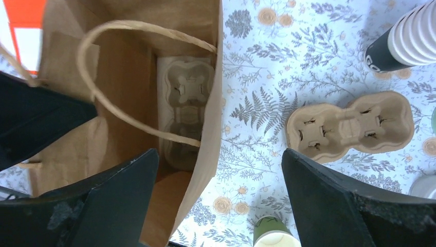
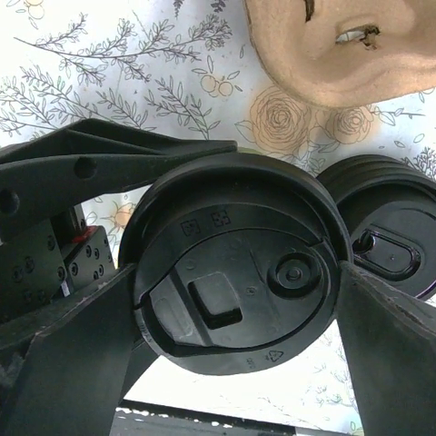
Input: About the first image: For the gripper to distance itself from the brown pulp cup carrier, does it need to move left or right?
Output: left
